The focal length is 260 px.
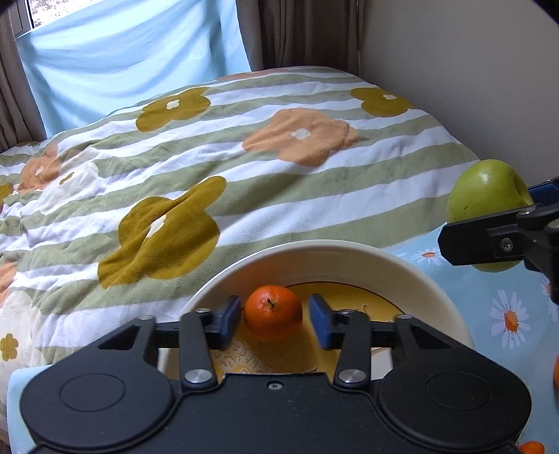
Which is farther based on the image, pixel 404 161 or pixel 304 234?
pixel 404 161

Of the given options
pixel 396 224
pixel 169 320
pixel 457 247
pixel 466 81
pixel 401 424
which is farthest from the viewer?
pixel 466 81

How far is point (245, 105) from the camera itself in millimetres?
708

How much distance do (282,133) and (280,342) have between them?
564mm

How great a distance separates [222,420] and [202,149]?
0.63 m

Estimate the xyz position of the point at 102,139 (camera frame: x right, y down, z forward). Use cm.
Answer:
(-55.9, -33.3, 65.8)

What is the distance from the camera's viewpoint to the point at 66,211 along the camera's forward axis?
1.700 ft

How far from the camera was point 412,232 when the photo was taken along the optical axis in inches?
16.42

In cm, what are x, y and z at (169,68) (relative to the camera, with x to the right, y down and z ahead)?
(-50.6, -83.2, 96.3)

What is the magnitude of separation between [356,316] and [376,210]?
1.313ft

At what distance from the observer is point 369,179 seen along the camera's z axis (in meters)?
0.51

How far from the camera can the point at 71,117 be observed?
2.955ft

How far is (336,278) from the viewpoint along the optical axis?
0.583ft

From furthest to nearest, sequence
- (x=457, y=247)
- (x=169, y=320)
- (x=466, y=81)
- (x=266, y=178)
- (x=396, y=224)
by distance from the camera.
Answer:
1. (x=466, y=81)
2. (x=266, y=178)
3. (x=396, y=224)
4. (x=169, y=320)
5. (x=457, y=247)

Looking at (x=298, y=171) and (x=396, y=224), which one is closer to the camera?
(x=396, y=224)

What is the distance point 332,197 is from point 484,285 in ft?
1.12

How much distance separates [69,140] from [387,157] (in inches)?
40.40

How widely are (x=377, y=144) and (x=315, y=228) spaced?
306 millimetres

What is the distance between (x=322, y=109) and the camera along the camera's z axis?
68.7cm

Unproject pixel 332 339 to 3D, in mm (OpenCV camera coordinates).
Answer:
(23, 39, 98)

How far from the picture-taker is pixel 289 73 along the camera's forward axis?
849mm

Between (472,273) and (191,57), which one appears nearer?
(472,273)

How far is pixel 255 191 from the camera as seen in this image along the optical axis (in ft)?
1.57
